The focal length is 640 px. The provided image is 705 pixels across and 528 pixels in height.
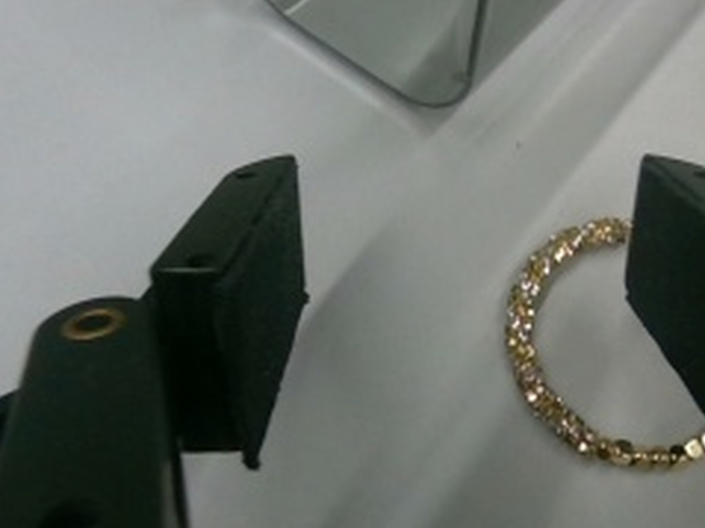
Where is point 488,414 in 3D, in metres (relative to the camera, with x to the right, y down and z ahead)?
(0.023, 0.025, 0.106)

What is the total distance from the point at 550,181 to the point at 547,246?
0.048 ft

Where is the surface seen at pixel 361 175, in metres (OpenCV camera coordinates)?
(0.002, -0.018, 0.127)

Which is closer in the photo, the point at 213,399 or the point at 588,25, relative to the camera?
the point at 213,399

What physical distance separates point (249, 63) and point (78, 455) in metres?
0.104

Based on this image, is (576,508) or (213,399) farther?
(576,508)

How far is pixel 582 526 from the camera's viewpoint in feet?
0.323

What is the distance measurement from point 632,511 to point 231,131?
4.00 inches

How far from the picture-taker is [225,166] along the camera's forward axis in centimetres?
13.0

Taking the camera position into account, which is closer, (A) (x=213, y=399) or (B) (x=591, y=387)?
(A) (x=213, y=399)

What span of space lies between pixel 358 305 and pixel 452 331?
0.017m

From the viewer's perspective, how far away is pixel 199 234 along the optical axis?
7.7cm

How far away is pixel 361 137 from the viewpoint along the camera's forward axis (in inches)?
5.13

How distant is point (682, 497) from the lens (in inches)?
3.89

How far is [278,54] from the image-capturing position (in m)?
0.140

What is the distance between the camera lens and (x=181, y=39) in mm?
144

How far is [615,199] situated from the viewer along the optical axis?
12.1 cm
